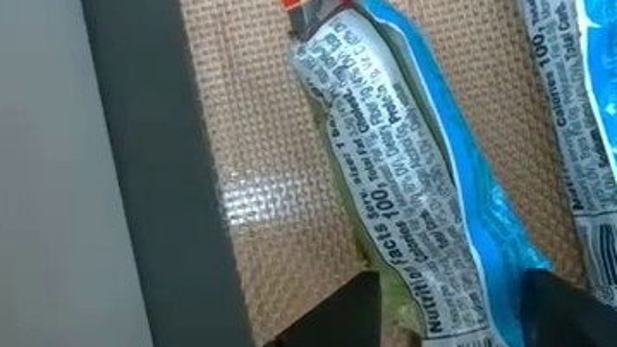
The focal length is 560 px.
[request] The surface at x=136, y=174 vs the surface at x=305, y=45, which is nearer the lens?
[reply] the surface at x=305, y=45
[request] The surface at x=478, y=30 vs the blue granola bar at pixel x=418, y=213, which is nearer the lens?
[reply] the blue granola bar at pixel x=418, y=213
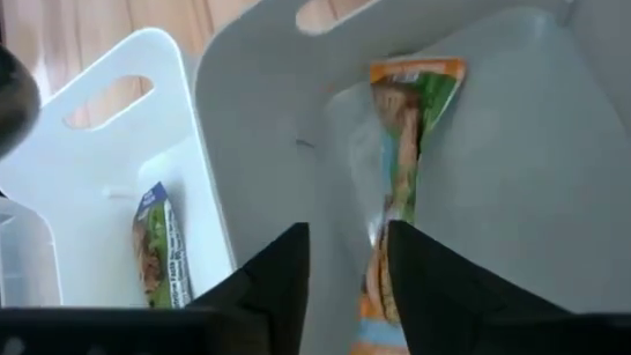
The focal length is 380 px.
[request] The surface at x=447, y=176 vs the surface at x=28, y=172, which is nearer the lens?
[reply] the surface at x=447, y=176
